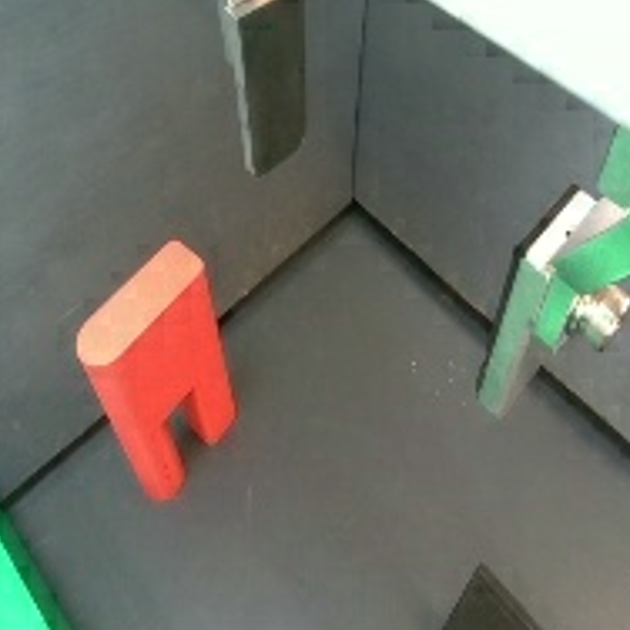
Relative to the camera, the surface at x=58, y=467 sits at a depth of 31.7 cm.
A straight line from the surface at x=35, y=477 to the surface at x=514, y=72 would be 35.8 cm long.
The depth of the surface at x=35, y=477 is 31.2 cm.
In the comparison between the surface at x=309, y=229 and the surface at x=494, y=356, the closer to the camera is the surface at x=494, y=356.
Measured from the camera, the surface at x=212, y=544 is 28.9 cm away.
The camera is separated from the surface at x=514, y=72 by 35.1 cm.
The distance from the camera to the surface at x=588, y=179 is 31.9 cm.
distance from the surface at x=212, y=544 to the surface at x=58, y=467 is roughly 10.4 cm
